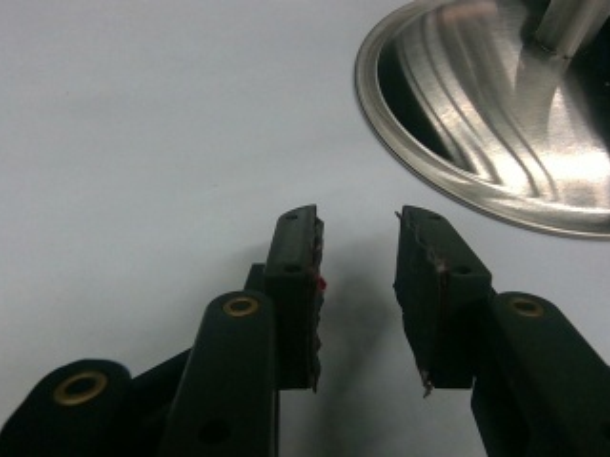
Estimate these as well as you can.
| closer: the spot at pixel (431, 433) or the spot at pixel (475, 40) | the spot at pixel (431, 433) |
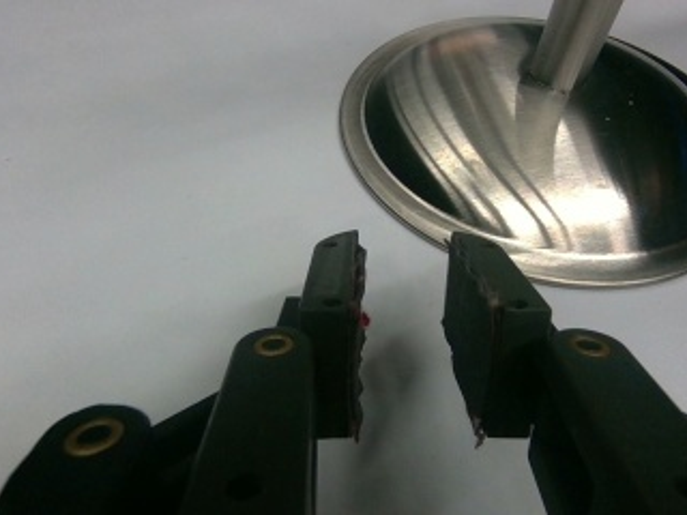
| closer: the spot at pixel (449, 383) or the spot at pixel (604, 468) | the spot at pixel (604, 468) |
